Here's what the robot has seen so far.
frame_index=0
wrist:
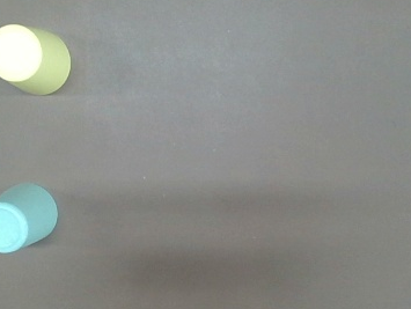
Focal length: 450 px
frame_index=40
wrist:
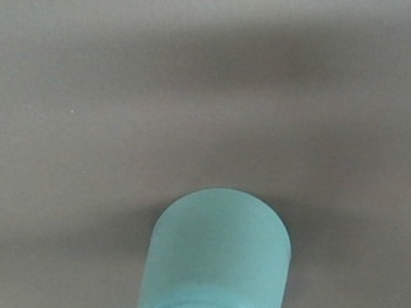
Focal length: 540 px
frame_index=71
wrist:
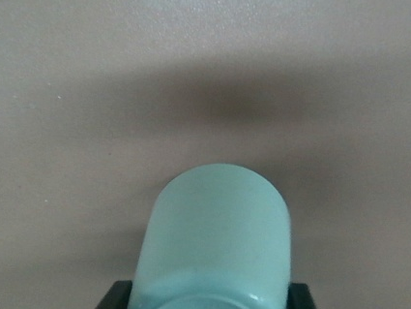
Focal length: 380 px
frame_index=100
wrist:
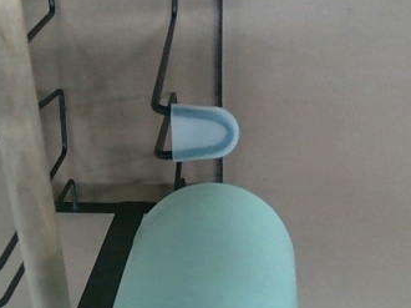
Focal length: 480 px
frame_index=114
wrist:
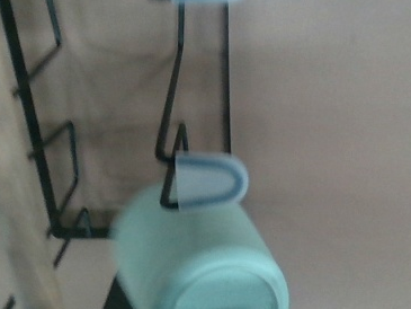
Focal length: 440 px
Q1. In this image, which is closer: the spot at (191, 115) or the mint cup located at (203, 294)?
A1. mint cup located at (203, 294)

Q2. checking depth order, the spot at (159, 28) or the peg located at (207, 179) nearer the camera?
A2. peg located at (207, 179)

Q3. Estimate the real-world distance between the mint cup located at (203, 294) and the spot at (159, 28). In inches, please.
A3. 6.4

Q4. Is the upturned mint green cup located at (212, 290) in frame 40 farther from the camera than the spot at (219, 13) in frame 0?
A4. no

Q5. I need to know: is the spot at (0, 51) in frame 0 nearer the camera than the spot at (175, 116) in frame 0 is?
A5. yes

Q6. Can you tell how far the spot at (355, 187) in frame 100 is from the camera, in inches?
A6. 13.6

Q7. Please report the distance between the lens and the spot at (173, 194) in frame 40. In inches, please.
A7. 11.4

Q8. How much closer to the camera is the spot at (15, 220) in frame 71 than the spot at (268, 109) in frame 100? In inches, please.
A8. 4.5

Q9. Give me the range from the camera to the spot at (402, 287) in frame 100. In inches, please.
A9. 15.0

